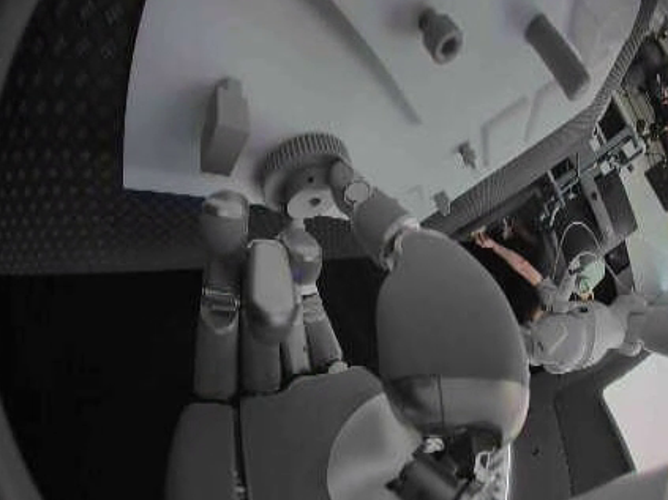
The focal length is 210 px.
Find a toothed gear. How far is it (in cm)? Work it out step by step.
Location: (291, 156)
Endpoints: (264, 189), (336, 137)
Apparent span = sqrt((336 - 264)**2 + (189 - 137)**2) = 89 px
Actual span ~ 4.7 cm
Depth = focal length * actual span / apparent span = 210 * 4.7 / 89 = 11.1 cm
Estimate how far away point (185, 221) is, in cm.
13.0
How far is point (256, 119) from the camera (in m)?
0.09
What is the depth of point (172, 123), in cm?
6.9
